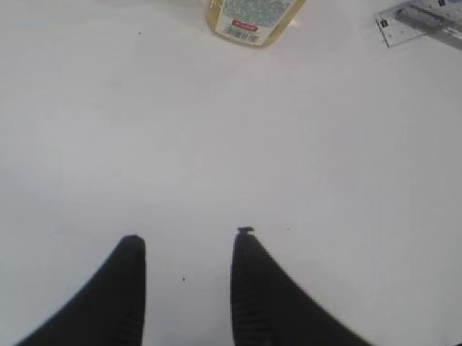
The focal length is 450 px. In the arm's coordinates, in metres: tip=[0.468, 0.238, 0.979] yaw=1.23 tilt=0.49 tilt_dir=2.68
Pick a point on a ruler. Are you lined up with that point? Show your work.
Ruler: pixel (396, 32)
Going straight down, the gripper lands at: (166, 226)
Error right in the image ≈ 0.178 m
Error up in the image ≈ 0.152 m
Image right, in the arm's axes = (cos(yaw), sin(yaw)) = (cos(1.23), sin(1.23)) = (0.334, 0.942)
Image up, in the arm's axes = (-sin(yaw), cos(yaw)) = (-0.942, 0.334)
Move = error right · image right + error up · image up = 0.178 · (0.334, 0.942) + 0.152 · (-0.942, 0.334) = (-0.084, 0.218) m
New position = tip + move = (0.468, 0.238) + (-0.084, 0.218) = (0.384, 0.456) m
Distance to move = √((-0.084)² + 0.218²) = 0.234 m
Lined up (within 0.02 m)? 0.234 ≥ 0.02, so no
